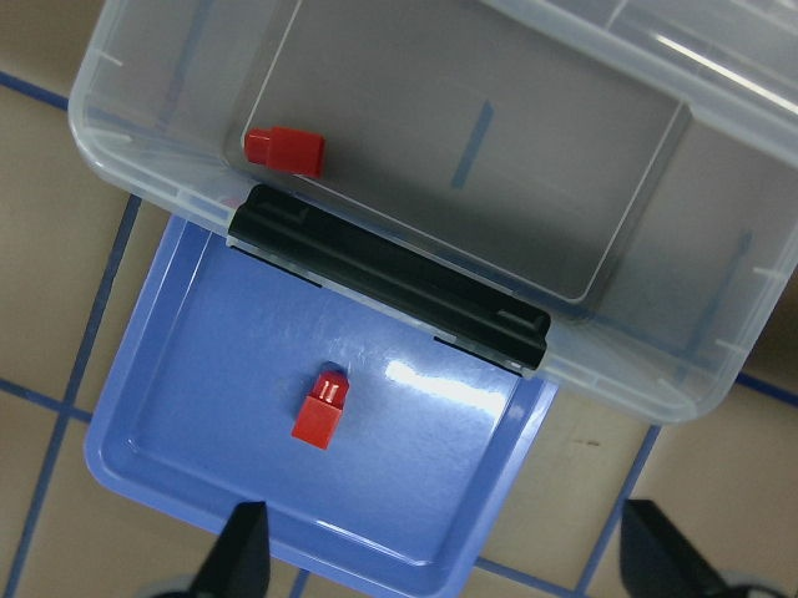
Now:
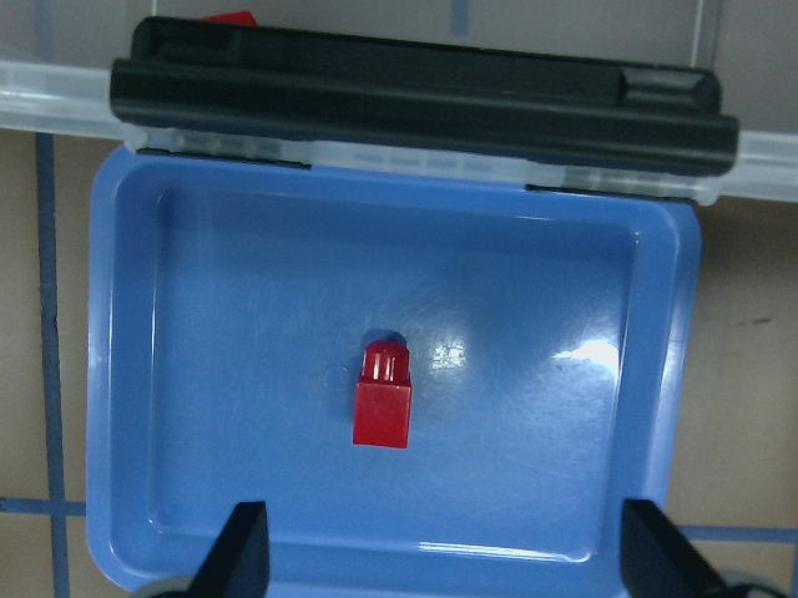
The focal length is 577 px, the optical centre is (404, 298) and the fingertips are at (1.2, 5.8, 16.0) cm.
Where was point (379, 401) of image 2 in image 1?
[317, 413]
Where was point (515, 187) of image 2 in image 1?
[428, 335]
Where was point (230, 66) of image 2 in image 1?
[298, 229]
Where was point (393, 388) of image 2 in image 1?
[330, 407]
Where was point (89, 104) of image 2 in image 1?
[216, 220]
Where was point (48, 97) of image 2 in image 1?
[196, 209]
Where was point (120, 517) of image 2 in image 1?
[112, 433]
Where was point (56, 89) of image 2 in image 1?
[202, 207]
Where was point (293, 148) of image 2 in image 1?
[315, 277]
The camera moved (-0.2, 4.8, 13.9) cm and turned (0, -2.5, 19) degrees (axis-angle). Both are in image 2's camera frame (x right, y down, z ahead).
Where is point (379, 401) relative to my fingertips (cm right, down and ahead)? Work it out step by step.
Match in image 1: (317, 413)
Lens distortion: small
Corrected for the turn = (317, 413) rotated by (0, 2.5, -19) degrees = (384, 430)
Parallax in y = 430 - 401 = 29 px
Pixels from centre = 430 - 298 = 132 px
Depth = (focal length × move down - pixels from centre × move ahead) / parallax = (577 × 4.8 - 132 × 13.9) / 29 = (2769.6 - 1834.8) / 29 = 934.8 / 29 = 32.2 cm
Right of the camera = (x - centre x) × depth / focal length = (379 - 404) × 32.2 / 577 = -1.4 cm
Down from the camera = (y - centre y) × depth / focal length = (401 - 298) × 32.2 / 577 = 5.7 cm
Offset = (right, down, depth) - fingertips = (-1.4, 5.7, 32.2) - (1.2, 5.8, 16.0) = (-2.6, -0.1, 16.2) cm
Is that point where the fingertips would close? no
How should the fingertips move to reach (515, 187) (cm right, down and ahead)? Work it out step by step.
Match in image 1: (428, 335)
Lens distortion: small
Corrected for the turn = (428, 335) rotated by (0, 2.5, -19) degrees = (464, 321)
Parallax in y = 321 - 187 = 134 px
Pixels from centre = 321 - 298 = 23 px
Depth = (focal length × move down - pixels from centre × move ahead) / parallax = (577 × 4.8 - 23 × 13.9) / 134 = (2769.6 - 319.7) / 134 = 2449.9 / 134 = 18.3 cm
Right of the camera = (x - centre x) × depth / focal length = (515 - 404) × 18.3 / 577 = 3.5 cm
Down from the camera = (y - centre y) × depth / focal length = (187 - 298) × 18.3 / 577 = -3.5 cm
Offset = (right, down, depth) - fingertips = (3.5, -3.5, 18.3) - (1.2, 5.8, 16.0) = (2.3, -9.3, 2.3) cm
Is that point where the fingertips would close? no
